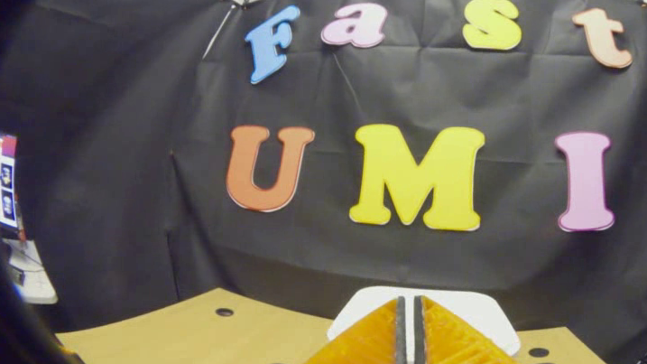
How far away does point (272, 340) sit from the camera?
2.155 ft

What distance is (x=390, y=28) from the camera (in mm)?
827

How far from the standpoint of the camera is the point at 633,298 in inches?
15.16

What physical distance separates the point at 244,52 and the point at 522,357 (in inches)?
58.12

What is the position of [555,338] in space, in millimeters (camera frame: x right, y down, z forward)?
(583, 521, 490)

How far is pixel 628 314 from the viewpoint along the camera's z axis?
1.252 feet

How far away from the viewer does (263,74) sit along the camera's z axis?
979 mm

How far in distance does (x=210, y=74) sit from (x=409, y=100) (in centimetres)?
82.4

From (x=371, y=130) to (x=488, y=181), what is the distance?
35.6cm

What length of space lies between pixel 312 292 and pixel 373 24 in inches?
39.17

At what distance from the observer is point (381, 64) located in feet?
2.653

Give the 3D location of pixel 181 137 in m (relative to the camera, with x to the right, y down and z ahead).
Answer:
(-0.582, -0.183, 1.041)

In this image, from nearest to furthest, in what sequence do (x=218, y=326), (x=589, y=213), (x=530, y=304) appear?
(x=589, y=213), (x=530, y=304), (x=218, y=326)

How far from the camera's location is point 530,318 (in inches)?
22.21

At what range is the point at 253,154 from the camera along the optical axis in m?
0.933

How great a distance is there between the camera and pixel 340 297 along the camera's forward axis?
0.778 metres

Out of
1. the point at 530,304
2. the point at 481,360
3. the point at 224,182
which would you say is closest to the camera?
the point at 481,360

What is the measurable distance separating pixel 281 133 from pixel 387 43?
0.468 meters

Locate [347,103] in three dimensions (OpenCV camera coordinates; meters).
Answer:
(0.064, -0.264, 0.832)

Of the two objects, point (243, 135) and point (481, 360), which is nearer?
point (481, 360)

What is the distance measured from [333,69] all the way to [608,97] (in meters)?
0.862
